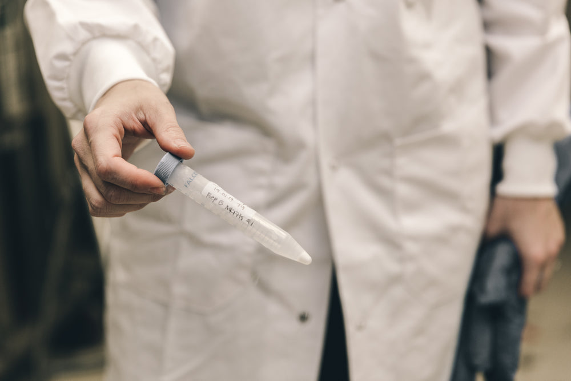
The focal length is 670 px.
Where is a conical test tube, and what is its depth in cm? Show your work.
Location: (229, 208)
Opposite edges: (159, 162), (310, 263)
Size in pixels = √((310 − 159)² + (263 − 162)²) = 182 px
Actual size ≈ 11.9 cm
Depth = focal length × actual size / size in pixels = 670 × 11.9 / 182 = 43.8 cm
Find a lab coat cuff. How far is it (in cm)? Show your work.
Location: (105, 69)
Opposite edges: (69, 86), (144, 51)
Size in pixels = √((144 − 69)² + (86 − 51)²) = 83 px
Actual size ≈ 5.9 cm
Depth = focal length × actual size / size in pixels = 670 × 5.9 / 83 = 47.6 cm
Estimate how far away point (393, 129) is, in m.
0.580
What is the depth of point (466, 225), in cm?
63.0
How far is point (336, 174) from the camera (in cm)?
56.8
